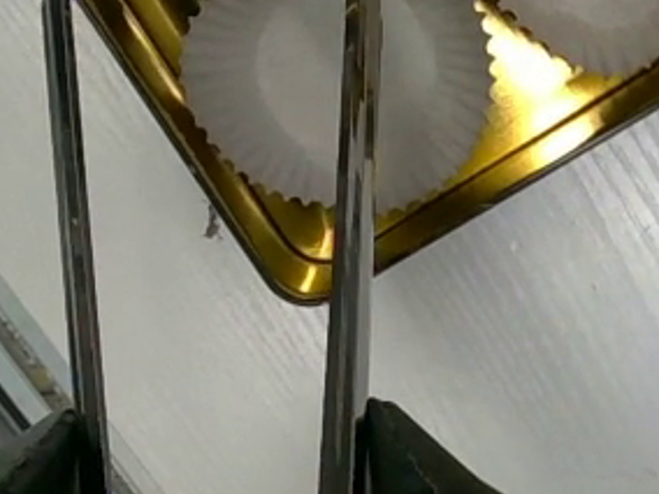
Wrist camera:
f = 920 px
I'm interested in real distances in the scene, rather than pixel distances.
- point [249, 360] distance from point [439, 339]: 5.9 cm.
- camera-to-point [653, 328] distance: 27.6 cm.
- point [523, 402] depth: 28.5 cm.
- distance from camera to point [439, 339]: 28.2 cm.
- lens-to-point [161, 455] distance: 29.8 cm.
